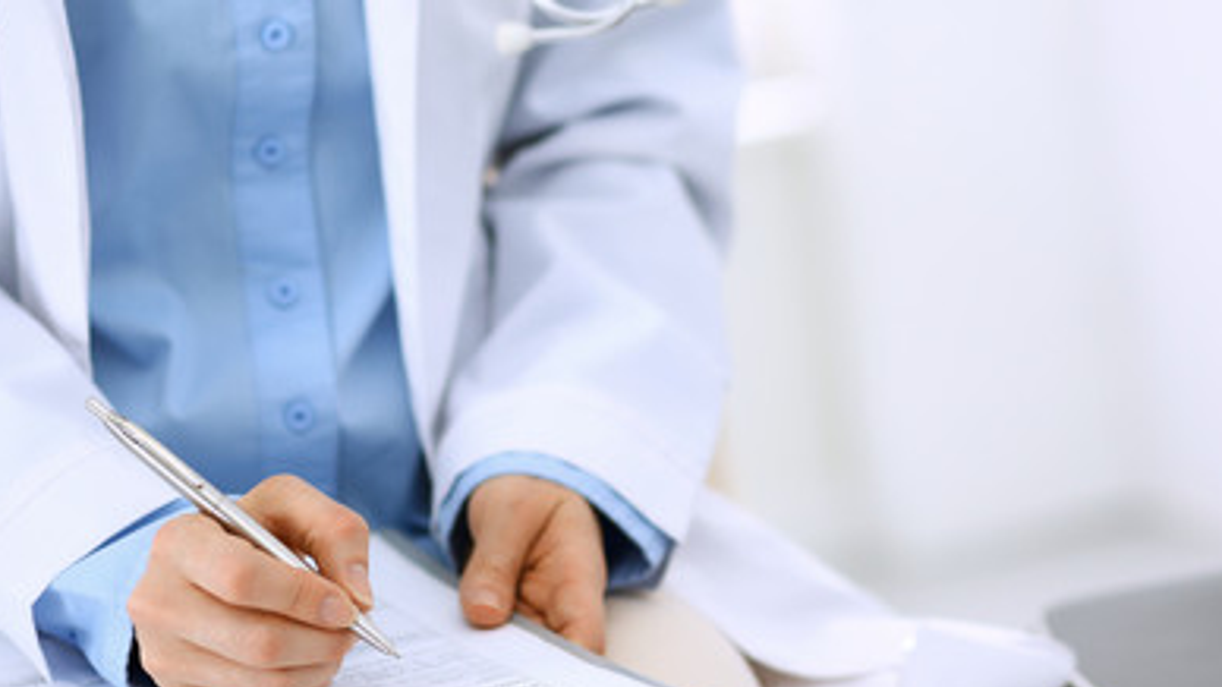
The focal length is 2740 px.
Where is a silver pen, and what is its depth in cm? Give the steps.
Position in the image: (218, 505)
Edge pixels: (86, 401), (398, 653)
Span in the image = sqrt((398 - 86)**2 + (653 - 401)**2) = 401 px
Actual span ~ 13.0 cm
Depth = focal length * actual span / span in the image = 2740 * 13.0 / 401 = 88.8 cm
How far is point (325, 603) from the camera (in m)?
0.86
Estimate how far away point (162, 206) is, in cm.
108.9
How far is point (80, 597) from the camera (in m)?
0.94
